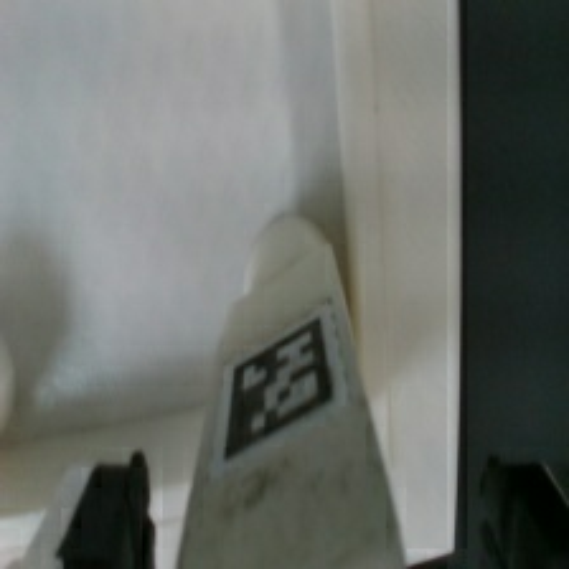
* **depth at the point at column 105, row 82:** 125 mm
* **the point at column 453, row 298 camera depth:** 113 mm
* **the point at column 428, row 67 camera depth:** 100 mm
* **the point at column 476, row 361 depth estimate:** 147 mm
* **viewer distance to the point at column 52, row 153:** 128 mm
